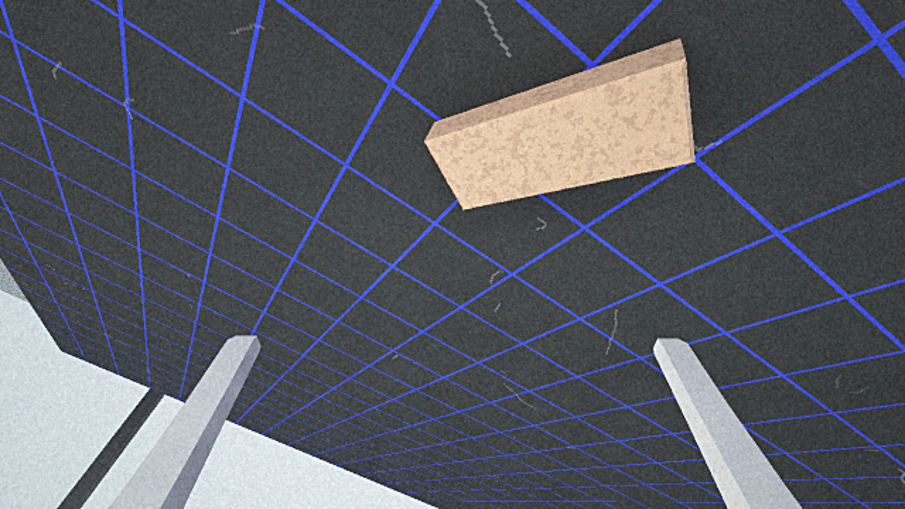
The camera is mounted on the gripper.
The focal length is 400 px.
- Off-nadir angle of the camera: 51 deg
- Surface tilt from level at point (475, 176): 0 deg
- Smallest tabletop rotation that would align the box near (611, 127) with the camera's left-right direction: 27 deg
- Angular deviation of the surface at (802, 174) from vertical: 90 deg
